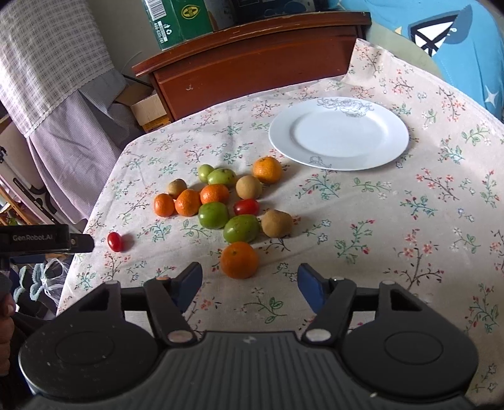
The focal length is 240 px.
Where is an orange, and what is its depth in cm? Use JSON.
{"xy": [238, 258], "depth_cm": 19.2}
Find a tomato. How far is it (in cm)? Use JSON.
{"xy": [245, 207], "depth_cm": 24.2}
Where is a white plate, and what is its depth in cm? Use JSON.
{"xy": [331, 133], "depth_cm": 30.8}
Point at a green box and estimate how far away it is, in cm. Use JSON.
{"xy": [177, 21], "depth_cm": 31.2}
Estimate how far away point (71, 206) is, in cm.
63.5
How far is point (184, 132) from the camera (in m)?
0.436
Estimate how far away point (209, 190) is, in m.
0.258
